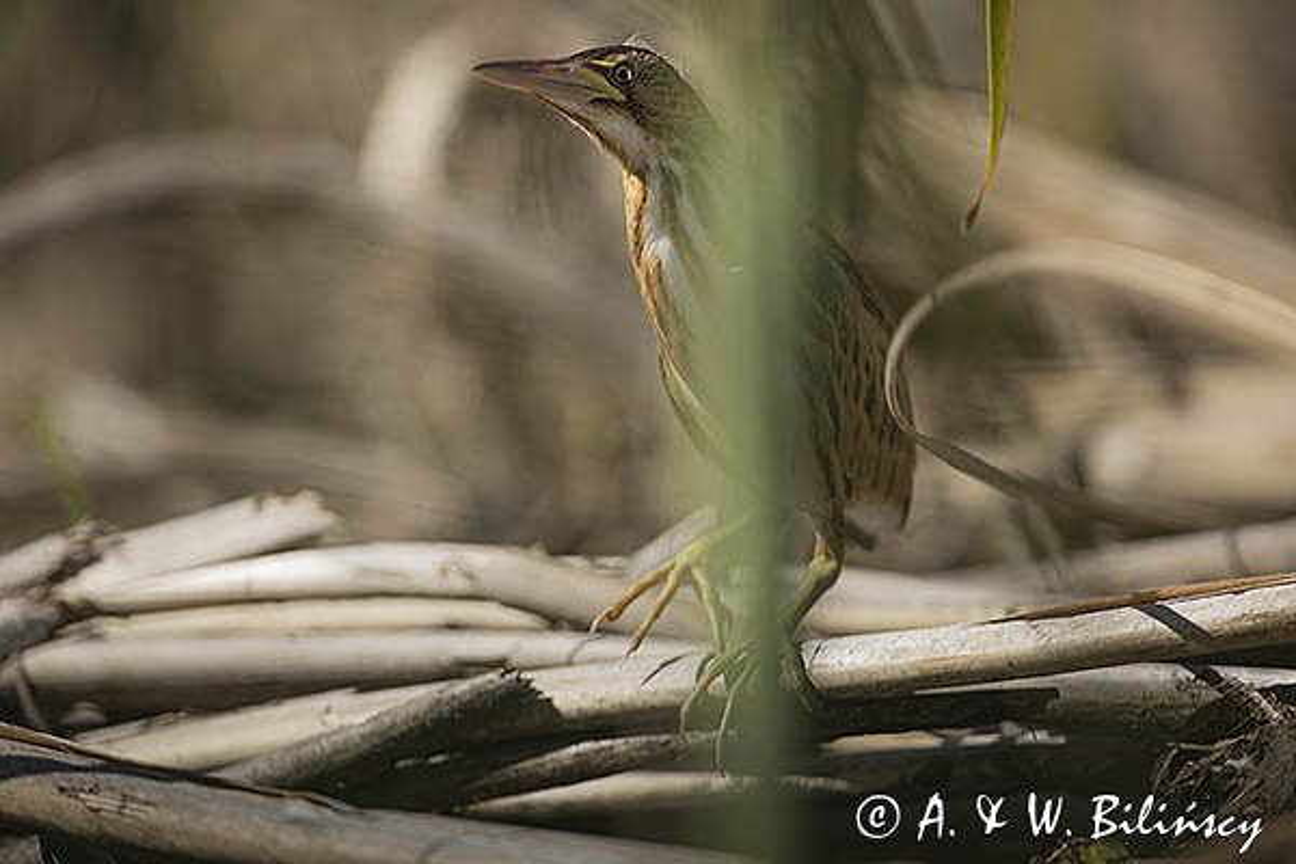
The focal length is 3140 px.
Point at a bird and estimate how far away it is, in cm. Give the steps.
Pixel: (687, 316)
Opposite edges: (623, 44), (811, 692)
Apparent span = sqrt((811 - 623)^2 + (692 - 44)^2) = 675 px
Real span: about 26.0 cm
Distance = focal length * real span / apparent span = 3140 * 26.0 / 675 = 120.9 cm
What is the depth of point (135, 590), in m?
1.419
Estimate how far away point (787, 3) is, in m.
0.853
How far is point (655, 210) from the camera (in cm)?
120.4
